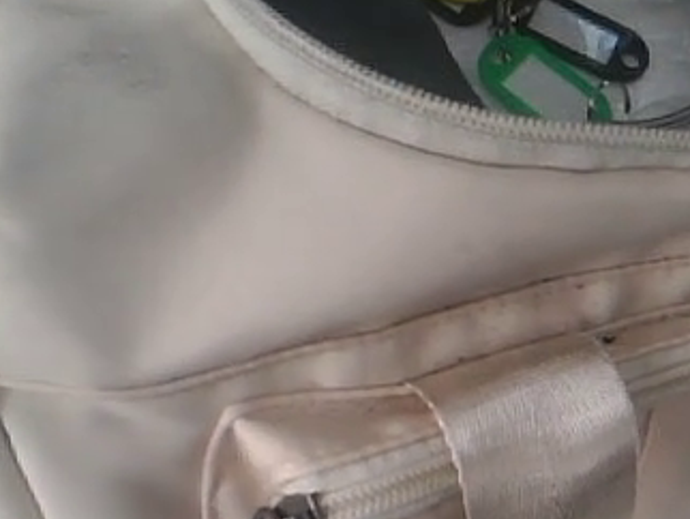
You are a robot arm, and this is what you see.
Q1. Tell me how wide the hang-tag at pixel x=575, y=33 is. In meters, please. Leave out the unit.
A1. 0.024

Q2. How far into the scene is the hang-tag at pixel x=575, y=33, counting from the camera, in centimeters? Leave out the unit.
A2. 42.2

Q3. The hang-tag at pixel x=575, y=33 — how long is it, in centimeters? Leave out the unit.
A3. 5.8

